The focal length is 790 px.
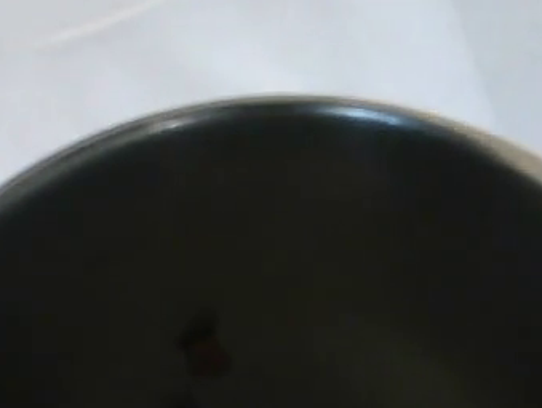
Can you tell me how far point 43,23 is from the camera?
408mm

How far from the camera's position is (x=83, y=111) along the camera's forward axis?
1.333ft

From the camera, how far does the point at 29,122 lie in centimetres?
41.0

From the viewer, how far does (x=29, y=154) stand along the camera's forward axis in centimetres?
41.0

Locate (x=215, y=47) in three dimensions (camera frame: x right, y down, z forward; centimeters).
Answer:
(-2.8, -7.9, 39.8)

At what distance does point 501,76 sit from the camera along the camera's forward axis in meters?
0.382

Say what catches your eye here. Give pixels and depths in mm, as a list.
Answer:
- held mug (278, 346): 121 mm

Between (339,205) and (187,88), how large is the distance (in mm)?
305

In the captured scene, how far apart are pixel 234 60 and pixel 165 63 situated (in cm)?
3.5

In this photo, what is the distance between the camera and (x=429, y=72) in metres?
0.386

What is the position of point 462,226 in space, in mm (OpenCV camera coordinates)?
(24, 3, 101)

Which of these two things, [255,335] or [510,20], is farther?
[510,20]

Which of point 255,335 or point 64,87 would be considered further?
point 64,87

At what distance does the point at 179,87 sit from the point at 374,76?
9.8 cm

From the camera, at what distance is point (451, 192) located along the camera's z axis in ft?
0.326

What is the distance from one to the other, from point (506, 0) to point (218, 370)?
311mm

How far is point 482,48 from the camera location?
1.257 feet
